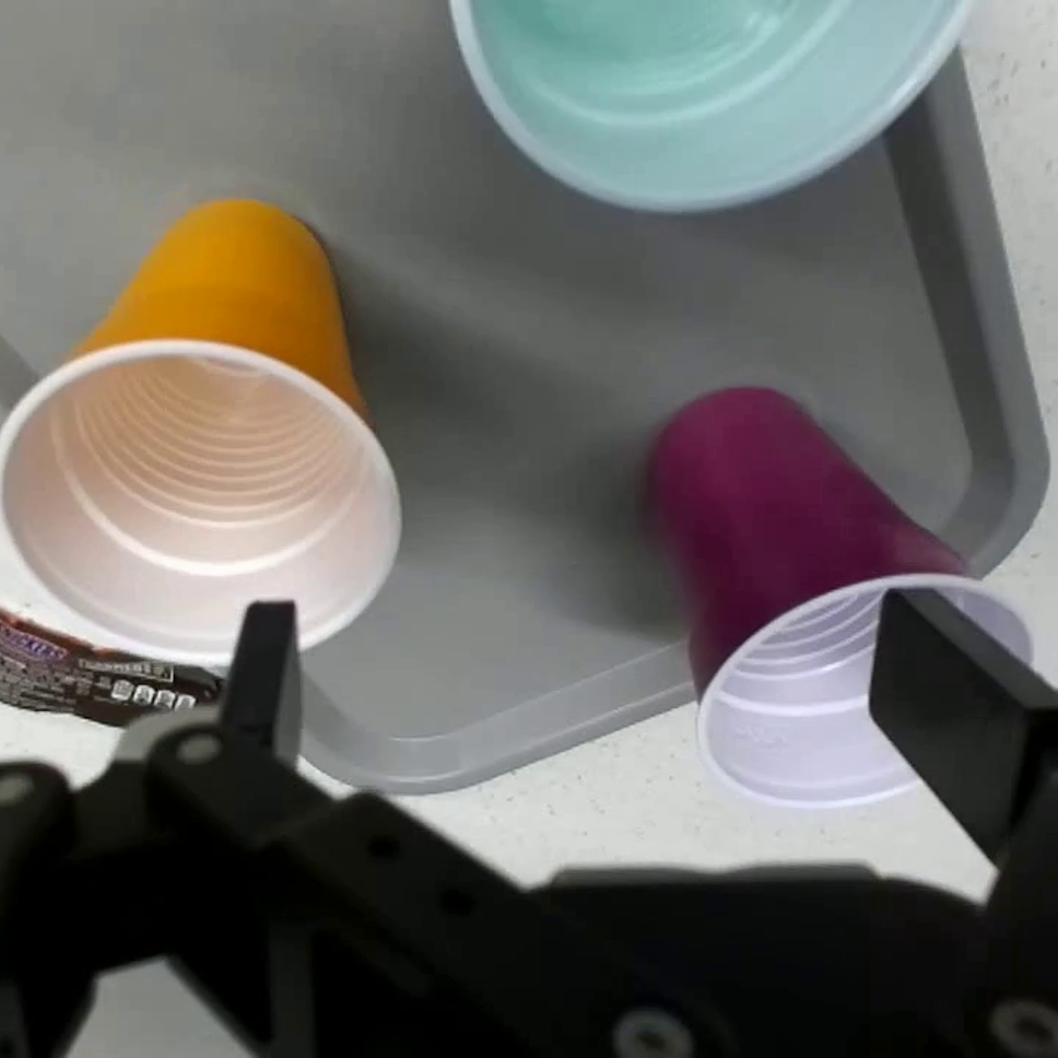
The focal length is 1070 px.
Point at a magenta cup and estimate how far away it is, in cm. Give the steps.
Location: (791, 541)
Endpoints: (699, 701), (889, 499)
Span in the image = sqrt((889 - 699)^2 + (701 - 499)^2) = 277 px
Actual span: about 8.1 cm
Distance from the camera = focal length * actual span / span in the image = 1070 * 8.1 / 277 = 31.3 cm
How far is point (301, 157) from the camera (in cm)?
31.5
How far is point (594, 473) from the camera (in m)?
0.390
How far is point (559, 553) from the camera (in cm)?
41.2
